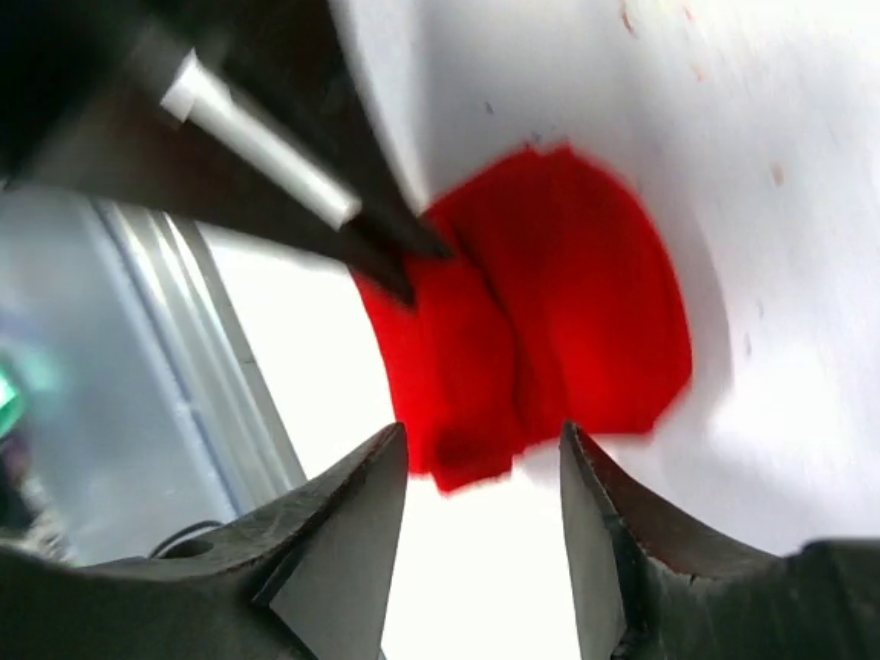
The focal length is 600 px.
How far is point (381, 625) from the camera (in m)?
0.12
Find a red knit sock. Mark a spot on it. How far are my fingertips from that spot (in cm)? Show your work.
Where the fingertips would meet: pixel (480, 439), depth ≈ 14.9 cm
Red knit sock: pixel (553, 322), depth ≈ 15.8 cm
Ahead = object depth - fingertip depth = 15.8 - 14.9 = 0.9 cm
Right of the fingertips ≈ 1.9 cm
Down from the fingertips ≈ -2.9 cm
Straight-line distance = √(ahead² + right² + down²) = √(0.9² + 1.9² + (-2.9)²) = 3.6 cm
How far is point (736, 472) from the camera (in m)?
0.16
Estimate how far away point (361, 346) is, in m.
0.23
